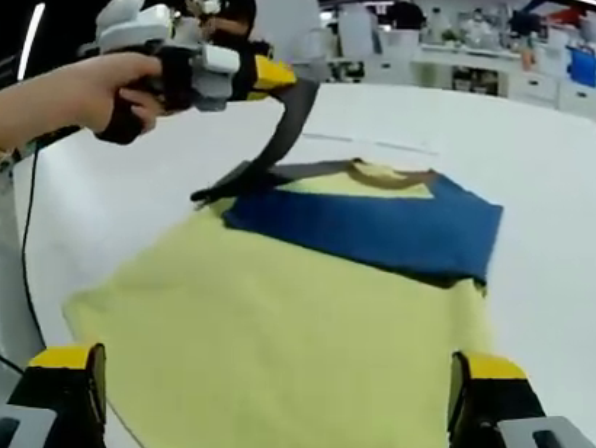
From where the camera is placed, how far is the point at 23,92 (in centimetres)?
14.2

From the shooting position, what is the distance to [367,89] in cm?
99.1

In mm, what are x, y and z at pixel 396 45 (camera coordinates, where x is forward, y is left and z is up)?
(2071, -810, 1394)

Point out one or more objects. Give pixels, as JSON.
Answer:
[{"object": "white desk", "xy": [576, 213]}]

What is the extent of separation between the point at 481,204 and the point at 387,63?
221.9 cm

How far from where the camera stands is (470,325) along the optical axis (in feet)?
0.645

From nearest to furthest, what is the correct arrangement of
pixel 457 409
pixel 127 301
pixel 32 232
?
pixel 457 409
pixel 127 301
pixel 32 232

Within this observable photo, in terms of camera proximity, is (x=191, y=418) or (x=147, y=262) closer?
(x=191, y=418)

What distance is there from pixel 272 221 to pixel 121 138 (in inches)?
7.45

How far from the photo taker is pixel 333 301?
24.6 centimetres

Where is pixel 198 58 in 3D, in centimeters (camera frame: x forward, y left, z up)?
(20.8, 7.7, 13.0)

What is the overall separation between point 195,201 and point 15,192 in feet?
2.563

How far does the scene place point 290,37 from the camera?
2658 millimetres

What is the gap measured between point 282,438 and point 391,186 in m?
0.316

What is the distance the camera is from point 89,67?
0.557 feet

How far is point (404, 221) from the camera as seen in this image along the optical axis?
12.31 inches

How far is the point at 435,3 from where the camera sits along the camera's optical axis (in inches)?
179.66

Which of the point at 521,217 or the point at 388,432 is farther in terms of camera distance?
the point at 521,217
